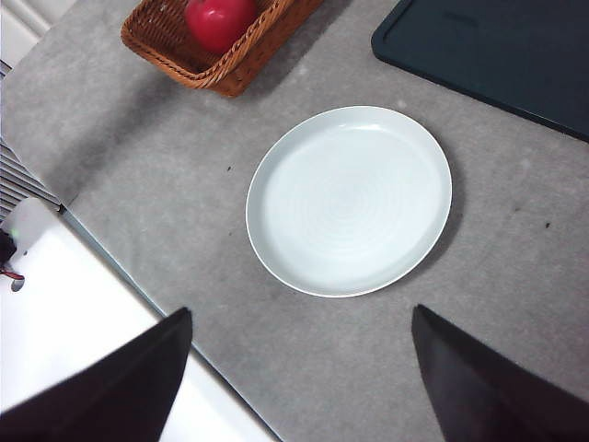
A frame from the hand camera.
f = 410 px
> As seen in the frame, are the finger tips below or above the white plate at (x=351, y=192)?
below
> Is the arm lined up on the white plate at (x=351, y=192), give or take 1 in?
no
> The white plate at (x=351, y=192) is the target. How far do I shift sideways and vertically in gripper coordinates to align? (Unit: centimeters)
right: 4.5 cm, then down: 4.3 cm
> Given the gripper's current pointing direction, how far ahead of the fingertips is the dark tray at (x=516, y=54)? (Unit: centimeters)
30.2 cm
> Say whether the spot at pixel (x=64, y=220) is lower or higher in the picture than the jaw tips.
higher
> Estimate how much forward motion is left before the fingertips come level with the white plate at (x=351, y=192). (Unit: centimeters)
26.1 cm
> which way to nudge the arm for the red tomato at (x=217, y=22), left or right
left
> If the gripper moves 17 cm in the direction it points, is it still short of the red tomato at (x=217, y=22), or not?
yes
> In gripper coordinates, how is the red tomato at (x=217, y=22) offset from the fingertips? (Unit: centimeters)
left: 9.2 cm, then up: 10.8 cm, then forward: 39.9 cm
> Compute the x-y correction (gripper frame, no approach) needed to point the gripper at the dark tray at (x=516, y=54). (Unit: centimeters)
right: 19.4 cm, then up: 7.5 cm
